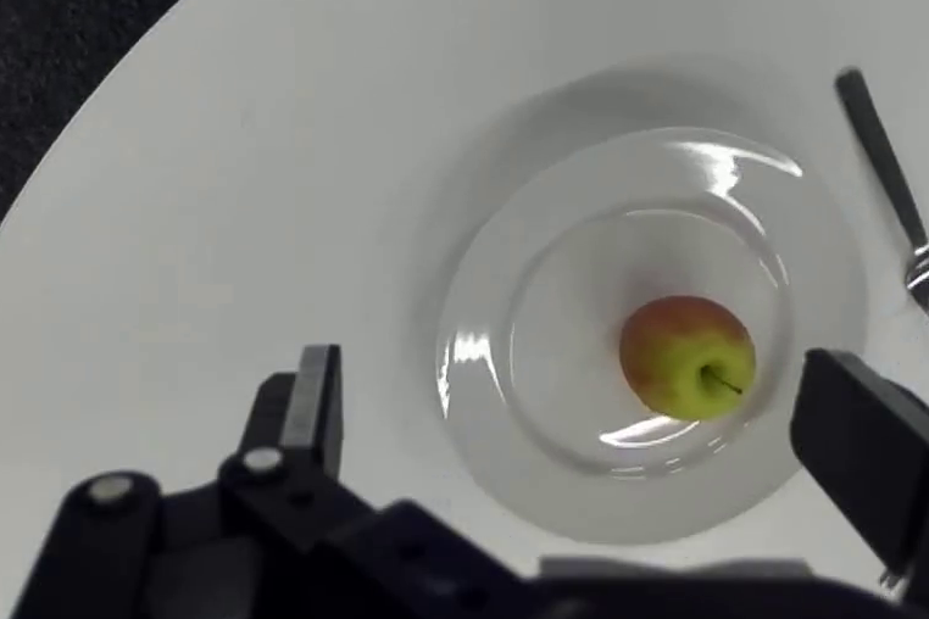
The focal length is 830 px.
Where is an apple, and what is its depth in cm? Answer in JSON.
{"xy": [685, 358], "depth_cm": 42.2}
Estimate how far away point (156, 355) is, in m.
0.47
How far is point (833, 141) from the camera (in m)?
0.48
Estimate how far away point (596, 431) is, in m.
0.50
